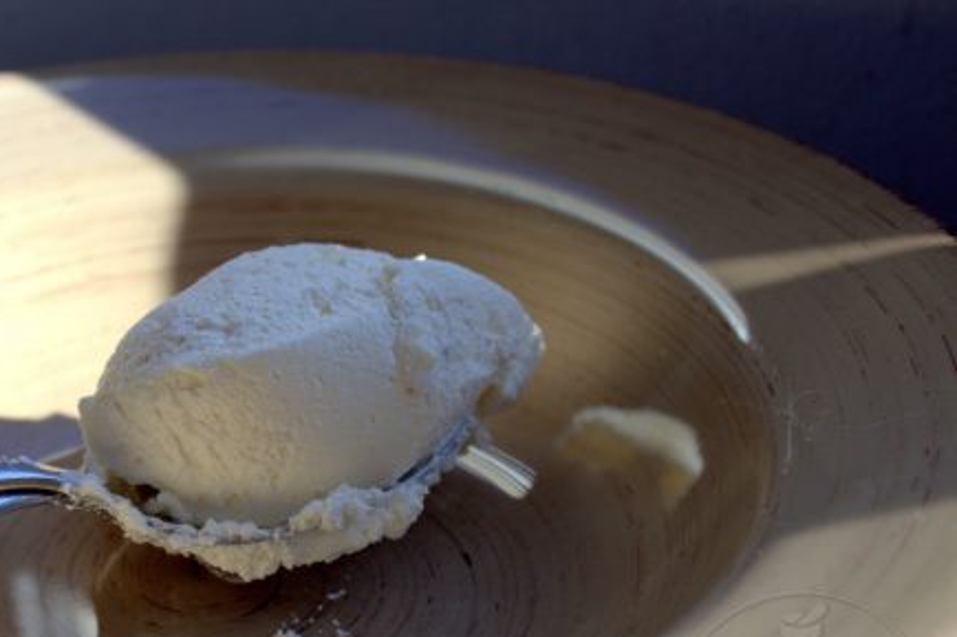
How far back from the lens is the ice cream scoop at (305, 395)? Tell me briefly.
The estimated depth of the ice cream scoop at (305, 395) from the camera is 13.4 inches.
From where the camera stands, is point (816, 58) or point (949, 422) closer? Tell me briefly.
Between point (949, 422) and point (816, 58), the nearer to the camera turns out to be point (949, 422).
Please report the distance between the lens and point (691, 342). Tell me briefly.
Looking through the camera, point (691, 342) is about 14.5 inches away.
